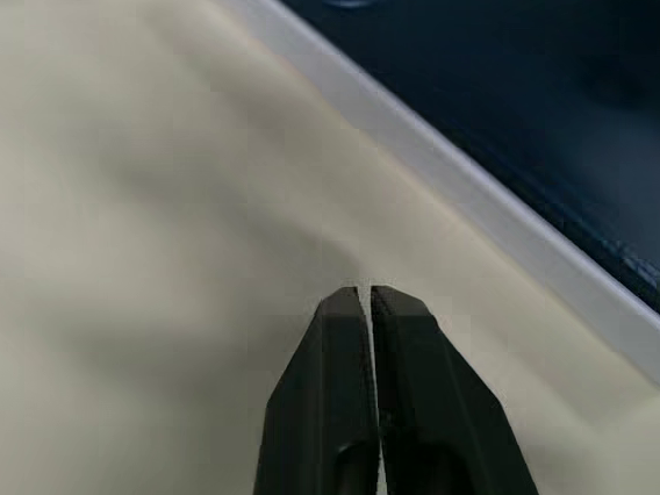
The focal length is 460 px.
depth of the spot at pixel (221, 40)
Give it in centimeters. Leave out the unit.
13.6

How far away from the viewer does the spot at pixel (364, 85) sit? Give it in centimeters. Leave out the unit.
11.2

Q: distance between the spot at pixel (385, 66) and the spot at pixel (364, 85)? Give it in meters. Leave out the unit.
0.007

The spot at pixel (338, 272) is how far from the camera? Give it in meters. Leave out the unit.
0.112

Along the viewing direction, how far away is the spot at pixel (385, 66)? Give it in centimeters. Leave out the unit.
10.7

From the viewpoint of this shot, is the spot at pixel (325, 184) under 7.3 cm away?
No

